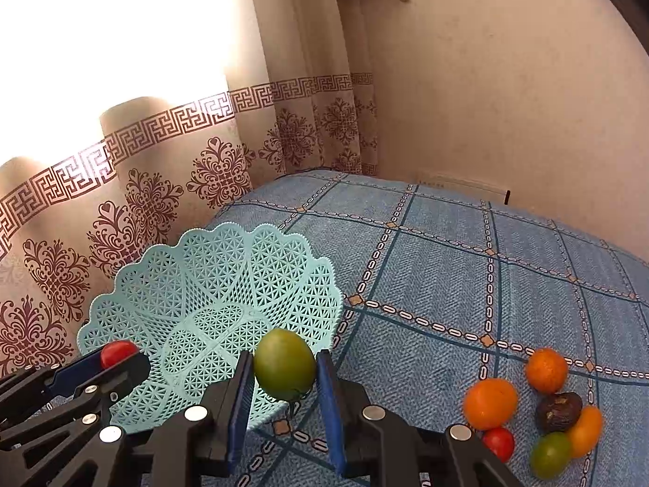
Quick check: how far is the blue checked bedspread located at (452, 286) from the green tomato located at (283, 359)? [centimeters] No need to be exact. Answer in JSON. -> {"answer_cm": 22}
How wide does the green tomato located at (283, 359) measure? [centimeters] No need to be exact. Answer in JSON. -> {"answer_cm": 3}
which of the basket located at (198, 302) and the green tomato located at (283, 359) does the camera see from farther away
Answer in JSON. -> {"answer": "basket"}
Distance between the orange located at (488, 404) and the basket located at (198, 302) please
[centimeters] No need to be exact. Answer in JSON. -> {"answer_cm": 27}
What depth would a depth sensor at the camera report for the orange located at (488, 404)? [centimeters] No need to be exact. Answer in JSON. -> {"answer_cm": 14}
